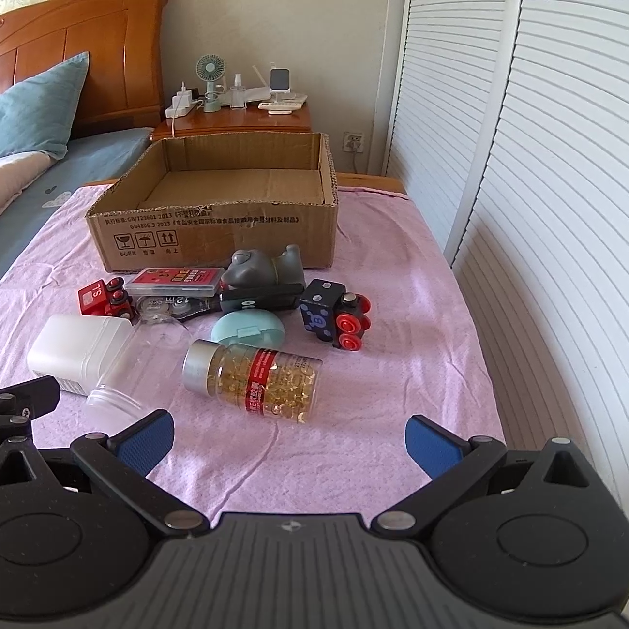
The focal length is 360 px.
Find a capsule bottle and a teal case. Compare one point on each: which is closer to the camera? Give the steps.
Capsule bottle: at (255, 375), depth ≈ 22.7 cm
Teal case: at (247, 329), depth ≈ 28.1 cm
Compare the depths: 22.7 < 28.1
Closer to the camera: capsule bottle
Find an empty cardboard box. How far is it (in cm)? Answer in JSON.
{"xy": [216, 228], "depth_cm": 32.1}
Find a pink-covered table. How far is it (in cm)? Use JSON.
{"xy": [400, 300], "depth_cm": 33.6}
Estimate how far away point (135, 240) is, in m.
0.329
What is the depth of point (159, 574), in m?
0.041
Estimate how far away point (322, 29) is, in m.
0.939
